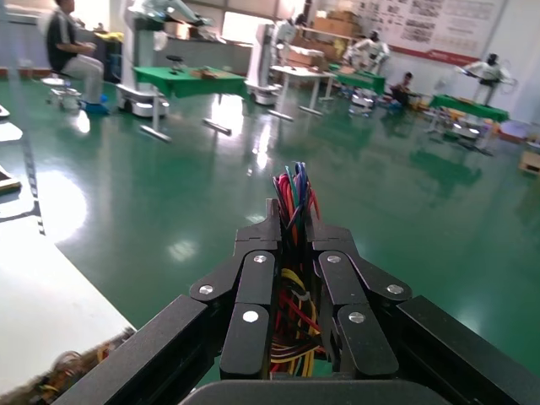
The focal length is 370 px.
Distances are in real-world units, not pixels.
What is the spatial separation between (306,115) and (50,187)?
144.63 inches

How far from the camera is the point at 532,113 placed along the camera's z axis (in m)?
5.235

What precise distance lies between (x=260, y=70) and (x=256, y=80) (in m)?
0.150

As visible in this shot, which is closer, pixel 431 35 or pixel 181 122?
pixel 181 122

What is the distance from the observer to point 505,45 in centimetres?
518.6

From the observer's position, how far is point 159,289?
1.817 meters

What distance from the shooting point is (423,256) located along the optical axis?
2538 millimetres

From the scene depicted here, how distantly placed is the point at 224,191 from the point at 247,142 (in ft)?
3.974

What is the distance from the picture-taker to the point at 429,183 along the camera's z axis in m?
3.712

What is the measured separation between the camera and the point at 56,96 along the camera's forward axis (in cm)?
395.4

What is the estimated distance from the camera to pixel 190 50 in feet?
18.735

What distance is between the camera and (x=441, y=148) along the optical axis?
4.854 metres

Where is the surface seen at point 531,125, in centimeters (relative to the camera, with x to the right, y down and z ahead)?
(375.2, -111.1, 529.1)

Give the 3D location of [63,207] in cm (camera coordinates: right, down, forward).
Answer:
(-131.8, 3.5, 232.5)

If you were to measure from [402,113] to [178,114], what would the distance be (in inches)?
149.45

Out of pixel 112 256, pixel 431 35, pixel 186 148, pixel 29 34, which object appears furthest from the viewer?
pixel 431 35

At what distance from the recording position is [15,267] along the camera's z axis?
94.6cm

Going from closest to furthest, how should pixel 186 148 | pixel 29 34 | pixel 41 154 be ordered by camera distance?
pixel 41 154 → pixel 186 148 → pixel 29 34

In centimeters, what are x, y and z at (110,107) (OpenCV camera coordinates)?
(-187.4, -111.8, 431.2)

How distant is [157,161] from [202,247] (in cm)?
128.9

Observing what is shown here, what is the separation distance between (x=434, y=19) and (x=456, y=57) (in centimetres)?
66.5

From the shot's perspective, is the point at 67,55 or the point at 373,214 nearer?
the point at 373,214
